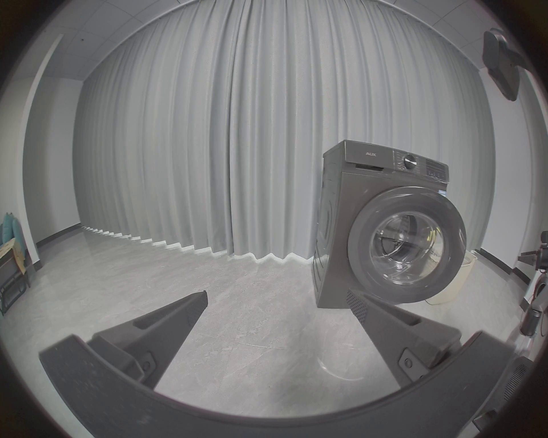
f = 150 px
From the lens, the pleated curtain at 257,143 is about 0.970 m away.
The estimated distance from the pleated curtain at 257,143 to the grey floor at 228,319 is 1.101 m.
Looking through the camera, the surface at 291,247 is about 1.241 m away.
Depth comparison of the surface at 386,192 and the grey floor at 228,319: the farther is the grey floor at 228,319.
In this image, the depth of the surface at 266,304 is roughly 0.775 m.
